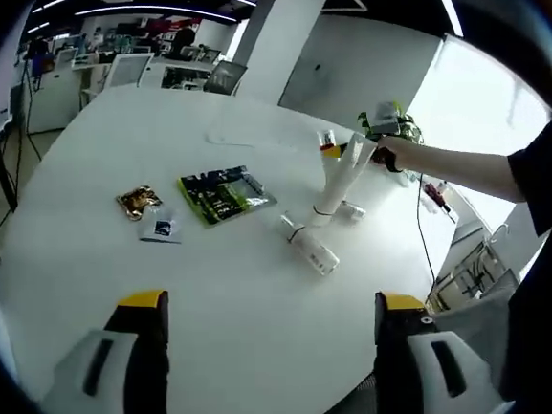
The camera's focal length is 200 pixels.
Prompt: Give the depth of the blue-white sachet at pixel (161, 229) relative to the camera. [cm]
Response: 24.4

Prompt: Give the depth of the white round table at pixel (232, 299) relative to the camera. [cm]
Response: 21.6

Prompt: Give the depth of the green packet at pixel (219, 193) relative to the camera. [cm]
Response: 34.3

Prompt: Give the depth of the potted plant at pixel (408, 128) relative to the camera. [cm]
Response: 83.2

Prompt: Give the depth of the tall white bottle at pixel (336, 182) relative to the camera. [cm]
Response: 31.9

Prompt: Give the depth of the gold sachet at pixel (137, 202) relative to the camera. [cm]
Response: 25.8

